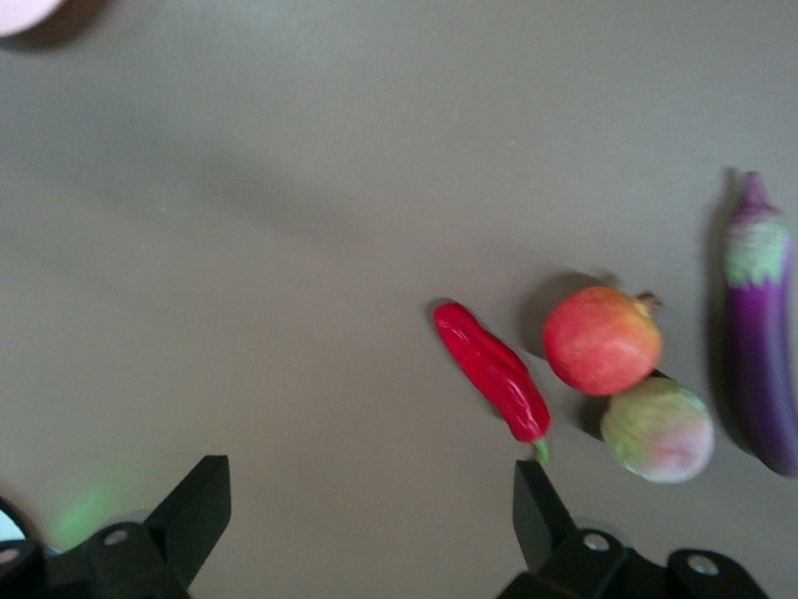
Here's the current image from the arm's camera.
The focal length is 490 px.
Suppose someone pokes the eggplant so it slides left in the picture; does it go toward the centre or away from the centre of the frame? Answer in JSON.
Answer: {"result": "toward the centre"}
If I poke the left side of the eggplant, as seen in the image, does it move closer to the chili pepper seen at <489, 362>? Answer in JSON.
Answer: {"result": "no"}
